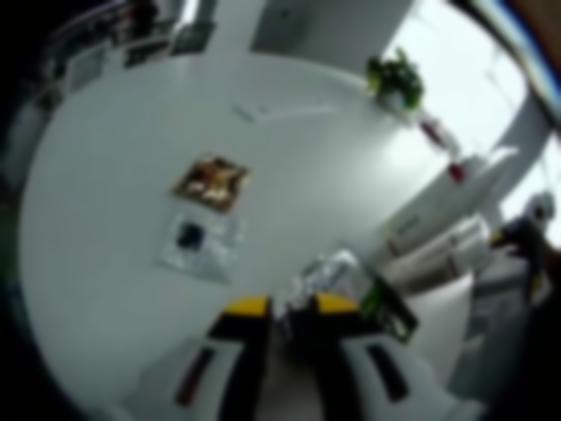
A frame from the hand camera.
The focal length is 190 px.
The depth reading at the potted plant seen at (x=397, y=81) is 598 mm.
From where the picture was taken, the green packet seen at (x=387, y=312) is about 149 mm away.
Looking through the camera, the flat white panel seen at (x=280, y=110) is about 310 mm away.
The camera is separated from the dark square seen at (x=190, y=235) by 141 mm.
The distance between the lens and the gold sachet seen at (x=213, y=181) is 176 mm.
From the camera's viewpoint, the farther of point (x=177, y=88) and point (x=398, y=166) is point (x=398, y=166).
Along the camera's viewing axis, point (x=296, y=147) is 253 mm out.
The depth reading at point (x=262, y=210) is 178 mm.
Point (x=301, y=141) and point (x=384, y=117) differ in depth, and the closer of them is point (x=301, y=141).
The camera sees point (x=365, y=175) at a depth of 271 mm.
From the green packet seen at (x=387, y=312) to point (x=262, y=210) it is 170 mm.
